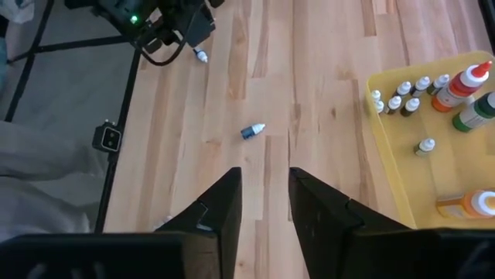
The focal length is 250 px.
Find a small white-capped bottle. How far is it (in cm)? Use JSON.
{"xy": [421, 84], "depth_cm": 41.7}
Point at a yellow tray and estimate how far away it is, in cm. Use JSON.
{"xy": [451, 173], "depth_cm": 39.9}
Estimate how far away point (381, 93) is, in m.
0.441
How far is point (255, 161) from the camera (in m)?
0.476
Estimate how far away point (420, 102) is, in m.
0.444
